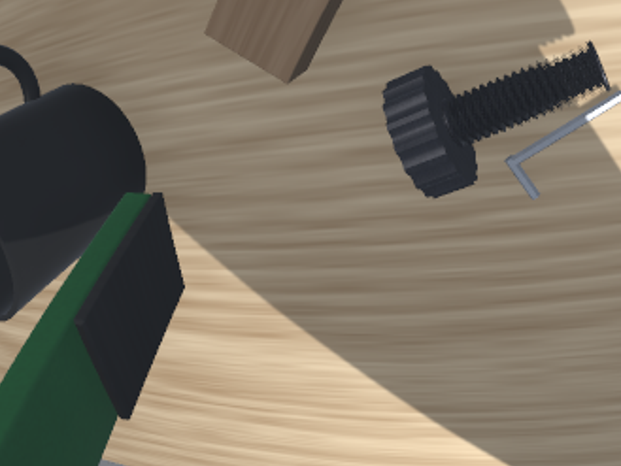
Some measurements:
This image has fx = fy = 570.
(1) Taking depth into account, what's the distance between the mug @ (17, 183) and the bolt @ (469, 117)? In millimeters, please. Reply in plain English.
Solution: Roughly 184 mm in a straight line.
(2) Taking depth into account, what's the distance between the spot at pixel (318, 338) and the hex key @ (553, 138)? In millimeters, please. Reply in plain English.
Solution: Roughly 170 mm in a straight line.
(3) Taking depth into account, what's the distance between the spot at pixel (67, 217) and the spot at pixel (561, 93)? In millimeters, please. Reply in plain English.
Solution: Roughly 210 mm in a straight line.
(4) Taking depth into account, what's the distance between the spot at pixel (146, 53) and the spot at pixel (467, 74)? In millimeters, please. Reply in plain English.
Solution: Roughly 153 mm in a straight line.
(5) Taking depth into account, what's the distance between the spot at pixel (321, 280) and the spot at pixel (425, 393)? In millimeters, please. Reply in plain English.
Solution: Roughly 91 mm in a straight line.
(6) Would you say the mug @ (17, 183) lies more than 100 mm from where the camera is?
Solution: Yes
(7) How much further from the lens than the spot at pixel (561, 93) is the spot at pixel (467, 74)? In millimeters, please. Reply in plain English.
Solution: Around 39 mm deeper.
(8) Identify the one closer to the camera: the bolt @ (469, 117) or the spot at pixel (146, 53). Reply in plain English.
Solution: It's the bolt @ (469, 117).
